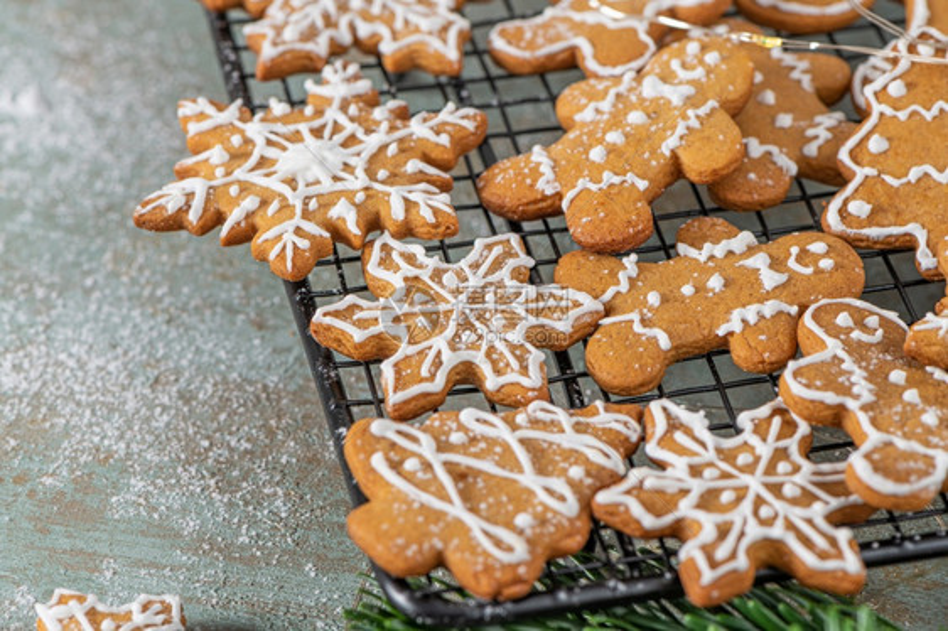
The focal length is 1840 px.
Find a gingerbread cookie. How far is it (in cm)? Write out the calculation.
Position in the image: (314, 171)
Opposite edges: (135, 211), (483, 137)
Span in pixels = sqrt((483 - 135)^2 + (211 - 137)^2) = 356 px
Real span ≈ 9.2 cm
Distance = focal length * real span / span in pixels = 1840 * 9.2 / 356 = 47.6 cm
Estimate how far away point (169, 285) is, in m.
0.542
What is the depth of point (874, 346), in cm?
43.6
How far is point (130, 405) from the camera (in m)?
0.507
